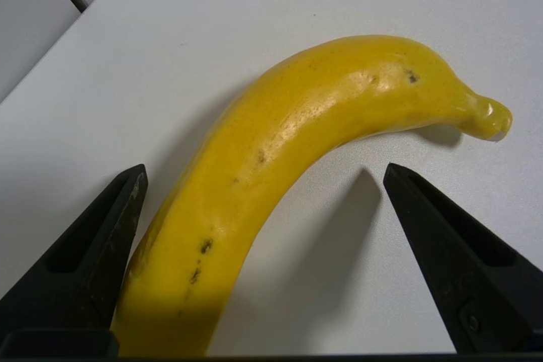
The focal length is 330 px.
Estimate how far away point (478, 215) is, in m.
0.140
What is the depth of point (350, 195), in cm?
14.0
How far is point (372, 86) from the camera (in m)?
0.104
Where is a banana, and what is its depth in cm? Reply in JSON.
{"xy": [242, 196], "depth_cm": 9.7}
